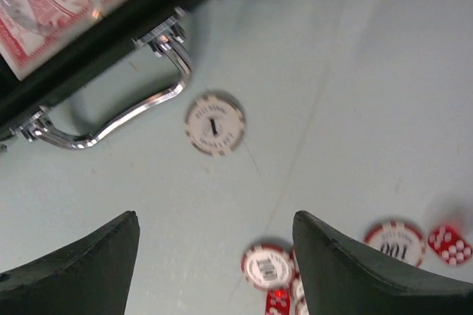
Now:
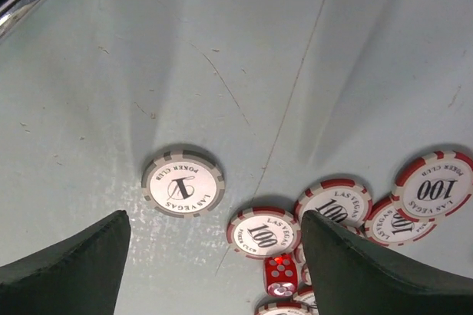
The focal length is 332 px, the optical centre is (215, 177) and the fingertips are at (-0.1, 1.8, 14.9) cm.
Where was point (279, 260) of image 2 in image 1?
[278, 294]
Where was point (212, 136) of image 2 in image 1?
[240, 186]
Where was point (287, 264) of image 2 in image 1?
[284, 299]
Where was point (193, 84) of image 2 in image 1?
[233, 153]
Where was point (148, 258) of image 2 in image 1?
[183, 276]
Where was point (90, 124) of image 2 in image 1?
[170, 170]
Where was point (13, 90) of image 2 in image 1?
[133, 144]
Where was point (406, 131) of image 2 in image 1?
[367, 203]
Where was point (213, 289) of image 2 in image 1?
out of view
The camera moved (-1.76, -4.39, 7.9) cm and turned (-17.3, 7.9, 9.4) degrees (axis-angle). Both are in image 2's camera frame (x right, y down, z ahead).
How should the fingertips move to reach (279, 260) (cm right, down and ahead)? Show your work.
In image 1: (278, 294)
Lens distortion: small
Corrected for the turn = (278, 294) rotated by (17.3, -7.9, -9.4) degrees = (238, 181)
Shift in y = 181 - 260 = -79 px
Pixels from centre = 181 - 177 = 4 px
Depth = (focal length · move down - pixels from centre · move ahead) / shift = (332 · (-4.39) - 4 · 7.9) / (-79) = (-1457.48 - 31.6) / (-79) = -1489.08 / (-79) = 18.8 cm
Right of the camera = (x - centre x) · depth / focal length = (279 - 215) · 18.8 / 332 = 3.6 cm
Down from the camera = (y - centre y) · depth / focal length = (260 - 177) · 18.8 / 332 = 4.7 cm
Offset = (right, down, depth) - fingertips = (3.6, 4.7, 18.8) - (-0.1, 1.8, 14.9) = (3.7, 2.9, 3.9) cm
Between the fingers? no
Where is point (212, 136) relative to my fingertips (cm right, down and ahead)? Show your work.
In image 1: (240, 186)
Lens distortion: small
Corrected for the turn = (240, 186) rotated by (17.3, -7.9, -9.4) degrees = (187, 83)
Shift in y = 83 - 136 = -53 px
Pixels from centre = 83 - 177 = -94 px
Depth = (focal length · move down - pixels from centre · move ahead) / shift = (332 · (-4.39) - (-94) · 7.9) / (-53) = (-1457.48 - (-742.6)) / (-53) = -714.88 / (-53) = 13.5 cm
Right of the camera = (x - centre x) · depth / focal length = (212 - 215) · 13.5 / 332 = -0.1 cm
Down from the camera = (y - centre y) · depth / focal length = (136 - 177) · 13.5 / 332 = -1.7 cm
Offset = (right, down, depth) - fingertips = (-0.1, -1.7, 13.5) - (-0.1, 1.8, 14.9) = (0.0, -3.5, -1.4) cm
Between the fingers? no
